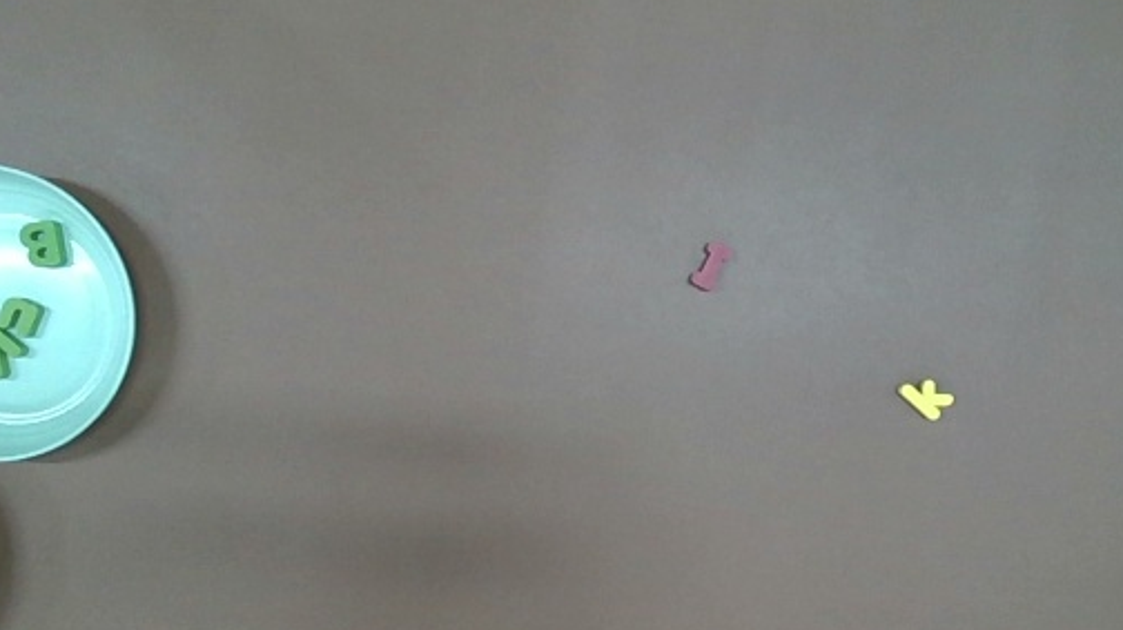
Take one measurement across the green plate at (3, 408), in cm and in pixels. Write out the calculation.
Actual size ≈ 19.4 cm
Opposite edges: (11, 170), (11, 459)
Size in pixels = 459 − 170 = 289 px
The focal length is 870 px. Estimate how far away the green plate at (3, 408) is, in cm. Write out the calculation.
Depth = focal length × actual size / size in pixels = 870 × 19.4 / 289 = 58.4 cm
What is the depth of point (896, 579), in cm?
61.4
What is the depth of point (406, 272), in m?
0.594
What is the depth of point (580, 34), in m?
0.582
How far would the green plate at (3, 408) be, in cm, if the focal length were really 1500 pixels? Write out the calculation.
Depth = focal length × actual size / size in pixels = 1500 × 19.4 / 289 = 100.7 cm
